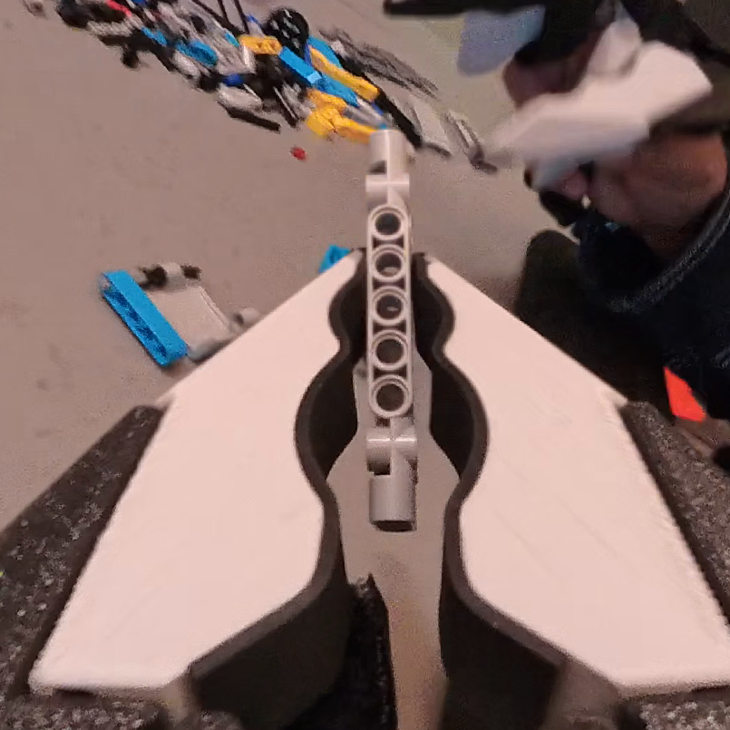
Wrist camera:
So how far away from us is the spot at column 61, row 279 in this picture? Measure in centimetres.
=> 24.9 centimetres
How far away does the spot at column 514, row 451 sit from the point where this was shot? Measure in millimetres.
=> 88 millimetres
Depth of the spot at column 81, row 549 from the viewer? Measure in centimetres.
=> 7.8 centimetres
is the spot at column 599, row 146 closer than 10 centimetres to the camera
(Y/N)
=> N
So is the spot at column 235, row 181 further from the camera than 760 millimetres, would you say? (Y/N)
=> N
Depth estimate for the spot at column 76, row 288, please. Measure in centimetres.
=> 24.9 centimetres
